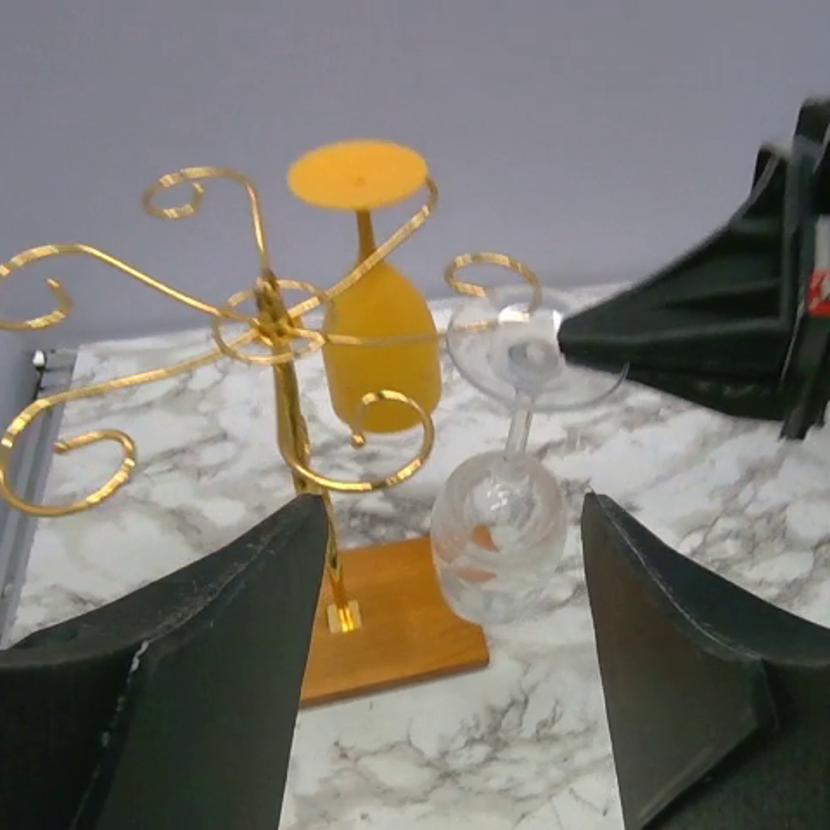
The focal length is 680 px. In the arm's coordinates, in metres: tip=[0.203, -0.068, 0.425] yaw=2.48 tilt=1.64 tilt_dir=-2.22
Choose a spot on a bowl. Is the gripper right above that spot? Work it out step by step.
Bowl: pixel (498, 536)
Spot straight below the gripper: below the picture
Error right in the picture ≈ 0.023 m
Error up in the picture ≈ 0.088 m
Picture right, in the arm's axes = (cos(yaw), sin(yaw)) = (cos(2.48), sin(2.48)) = (-0.789, 0.614)
Picture up, in the arm's axes = (-sin(yaw), cos(yaw)) = (-0.614, -0.789)
Move = error right * picture right + error up * picture up = 0.023 * (-0.789, 0.614) + 0.088 * (-0.614, -0.789) = (-0.072, -0.055) m
Target = tip + move = (0.203, -0.068) + (-0.072, -0.055) = (0.131, -0.123) m
Distance to move = sqrt((-0.072)^2 + (-0.055)^2) = 0.091 m
Lined up (within 0.02 m)? 0.091 >= 0.02, so no
